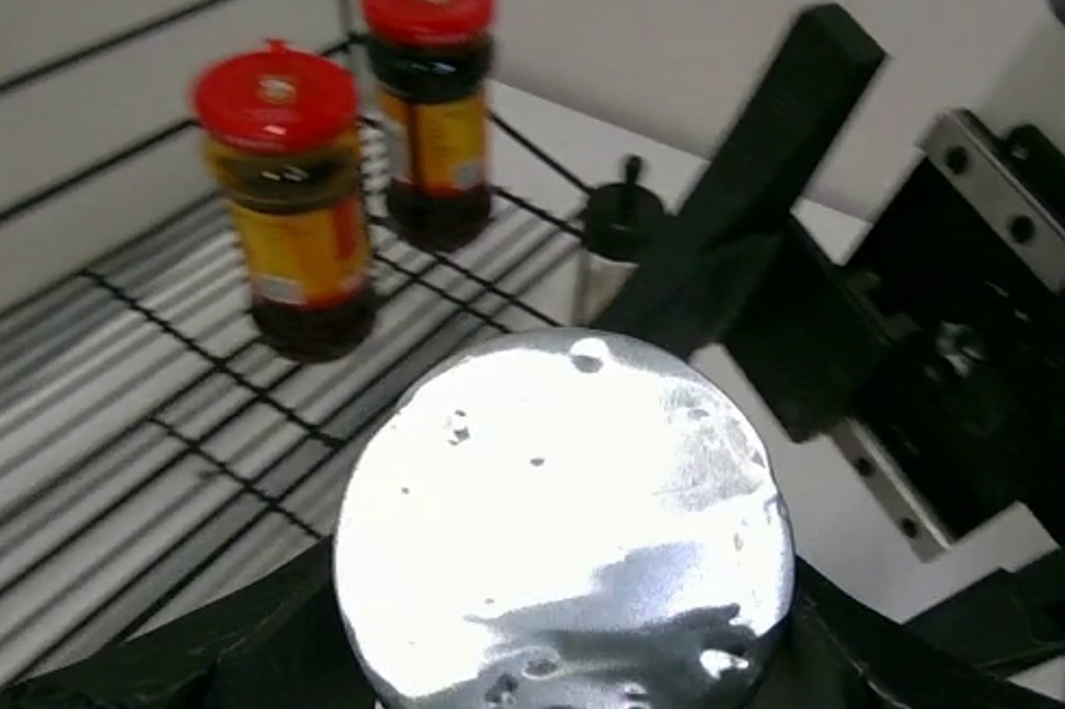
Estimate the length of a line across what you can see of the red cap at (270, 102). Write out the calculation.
True size: about 6.4 cm
Edge pixels: (202, 125), (350, 75)
Size in pixels = sqrt((350 - 202)^2 + (125 - 75)^2) = 156 px
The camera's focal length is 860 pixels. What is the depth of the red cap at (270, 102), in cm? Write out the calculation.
Depth = focal length * true size / size in pixels = 860 * 6.4 / 156 = 35.3 cm
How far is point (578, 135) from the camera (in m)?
0.833
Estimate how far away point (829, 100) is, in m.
0.177
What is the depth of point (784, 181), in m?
0.191
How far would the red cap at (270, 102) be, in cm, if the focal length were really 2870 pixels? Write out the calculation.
Depth = focal length * true size / size in pixels = 2870 * 6.4 / 156 = 117.7 cm
